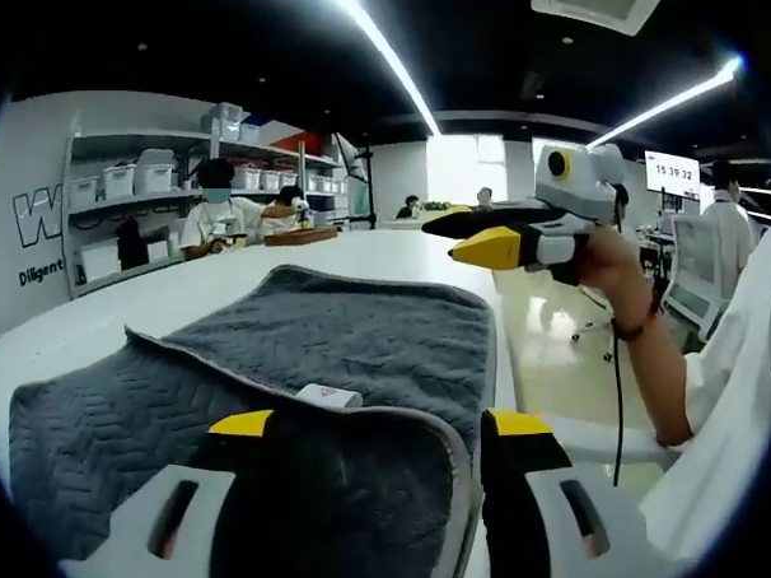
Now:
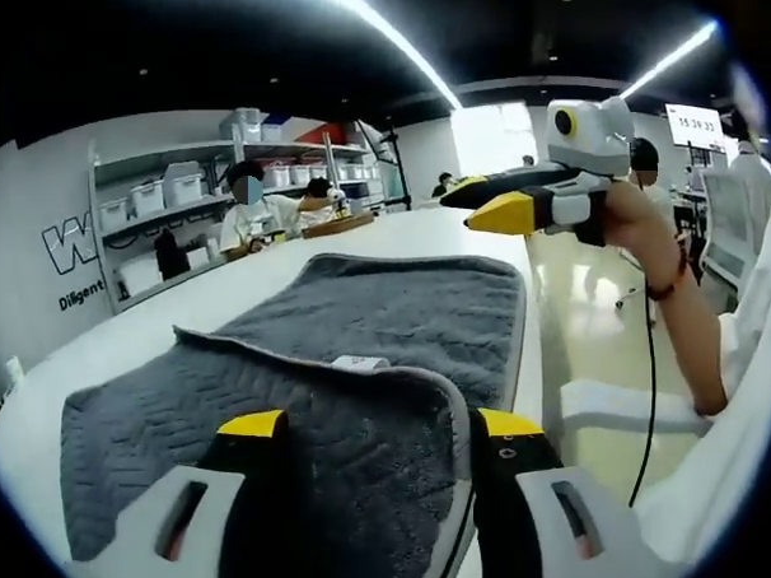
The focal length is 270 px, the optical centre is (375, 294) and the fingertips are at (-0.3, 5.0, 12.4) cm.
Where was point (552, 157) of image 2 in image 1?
[539, 195]
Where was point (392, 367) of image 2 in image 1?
[368, 406]
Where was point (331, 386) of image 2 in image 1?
[296, 418]
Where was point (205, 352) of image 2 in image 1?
[156, 360]
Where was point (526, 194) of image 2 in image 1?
[513, 230]
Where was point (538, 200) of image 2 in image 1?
[525, 238]
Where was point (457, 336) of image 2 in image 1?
[429, 370]
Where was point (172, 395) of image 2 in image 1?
[121, 406]
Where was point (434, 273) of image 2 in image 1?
[401, 298]
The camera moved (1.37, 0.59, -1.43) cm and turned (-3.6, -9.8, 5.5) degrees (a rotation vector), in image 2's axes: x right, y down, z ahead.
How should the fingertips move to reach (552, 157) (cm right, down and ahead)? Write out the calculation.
Match in image 1: (539, 195)
Lens distortion: too large to triangulate
Estimated depth ≈ 19.2 cm
Right of the camera ≈ 17.0 cm
Down from the camera ≈ -13.1 cm
Offset = (right, down, depth) - fingertips = (17.0, -13.1, 19.2) - (-0.3, 5.0, 12.4) = (17.3, -18.1, 6.8) cm
Is that point where the fingertips would close? no
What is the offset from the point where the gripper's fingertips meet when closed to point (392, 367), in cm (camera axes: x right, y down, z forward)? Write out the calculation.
Match in image 1: (368, 406)
Lens distortion: small
With the camera's turn undone = (368, 406) rotated by (3.6, 9.8, -5.5) degrees = (424, 386)
Shift in x = 424 - 392 = 32 px
Pixels from centre = 424 - 375 = 49 px
Depth = (focal length * move right - pixels from centre * move ahead) / shift = (270 * 1.37 - 49 * (-1.43)) / 32 = (369.9 - (-70.07)) / 32 = 439.97 / 32 = 13.7 cm
Right of the camera ≈ 0.9 cm
Down from the camera ≈ 3.9 cm
Offset = (right, down, depth) - fingertips = (0.9, 3.9, 13.7) - (-0.3, 5.0, 12.4) = (1.2, -1.1, 1.3) cm
Is that point where the fingertips would close? maybe
